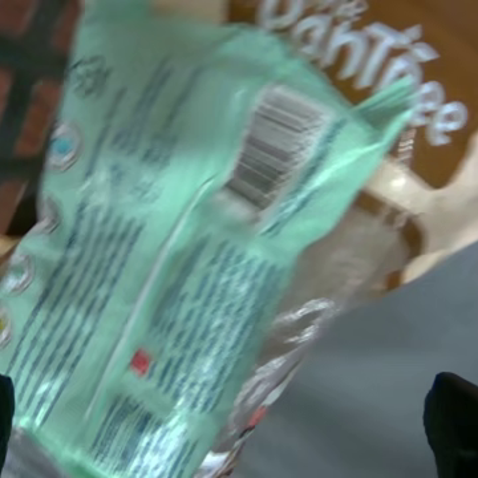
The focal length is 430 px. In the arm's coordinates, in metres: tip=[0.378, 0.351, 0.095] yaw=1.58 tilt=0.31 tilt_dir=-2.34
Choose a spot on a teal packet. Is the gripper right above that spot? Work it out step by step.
Teal packet: at (214, 154)
Spot straight below the gripper: (215, 378)
Offset right in the image ≈ -0.003 m
Offset up in the image ≈ 0.051 m
Image right, in the arm's axes = (cos(yaw), sin(yaw)) = (cos(1.58), sin(1.58)) = (-0.009, 1.000)
Image up, in the arm's axes = (-sin(yaw), cos(yaw)) = (-1.000, -0.009)
Move = offset right × image right + offset up × image up = -0.003 × (-0.009, 1.000) + 0.051 × (-1.000, -0.009) = (-0.051, -0.003) m
Target = tip + move = (0.378, 0.351) + (-0.051, -0.003) = (0.327, 0.348) m
Distance to move = √((-0.051)² + (-0.003)²) = 0.051 m
Lined up (within 0.02 m)? 0.051 ≥ 0.02, so no
